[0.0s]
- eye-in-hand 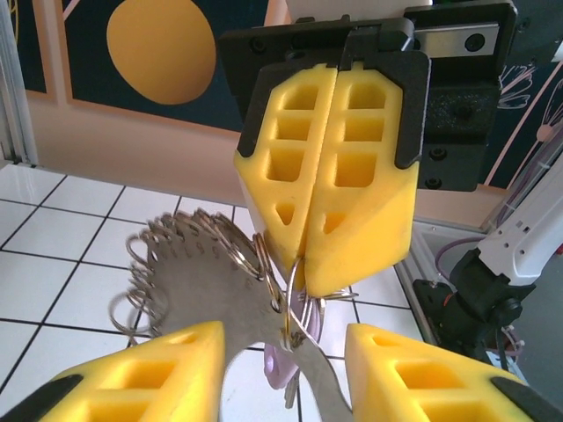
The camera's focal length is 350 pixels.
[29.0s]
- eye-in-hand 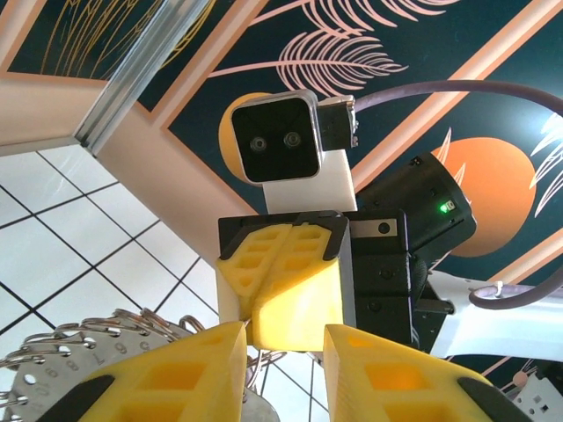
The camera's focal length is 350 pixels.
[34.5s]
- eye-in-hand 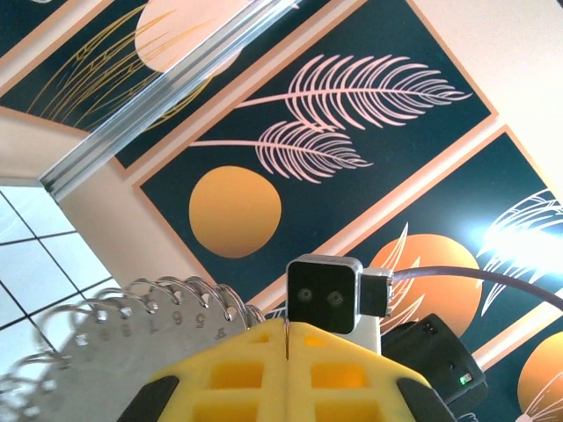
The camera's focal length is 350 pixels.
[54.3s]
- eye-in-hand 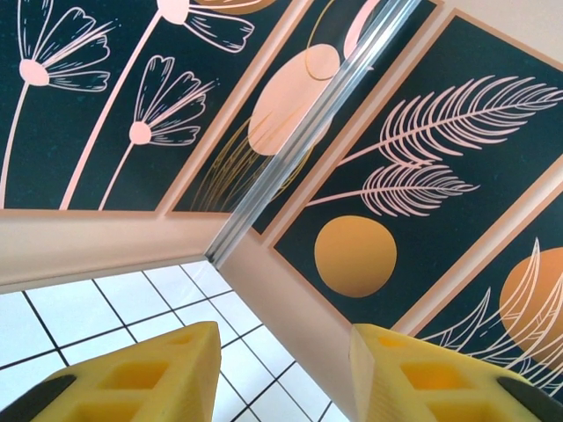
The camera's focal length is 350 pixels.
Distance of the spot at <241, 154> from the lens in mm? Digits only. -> 685
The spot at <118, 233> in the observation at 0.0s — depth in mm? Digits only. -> 532
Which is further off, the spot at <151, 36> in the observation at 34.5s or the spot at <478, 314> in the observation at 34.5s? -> spot at <478, 314> in the observation at 34.5s
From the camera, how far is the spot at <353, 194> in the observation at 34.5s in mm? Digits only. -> 665
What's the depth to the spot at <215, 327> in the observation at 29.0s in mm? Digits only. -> 86
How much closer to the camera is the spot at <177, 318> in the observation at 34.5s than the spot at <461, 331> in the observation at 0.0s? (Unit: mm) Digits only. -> 387
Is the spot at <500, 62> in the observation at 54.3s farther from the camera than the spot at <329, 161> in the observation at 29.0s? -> yes
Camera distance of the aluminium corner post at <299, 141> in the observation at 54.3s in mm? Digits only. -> 781
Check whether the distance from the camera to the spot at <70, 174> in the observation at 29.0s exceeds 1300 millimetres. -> no
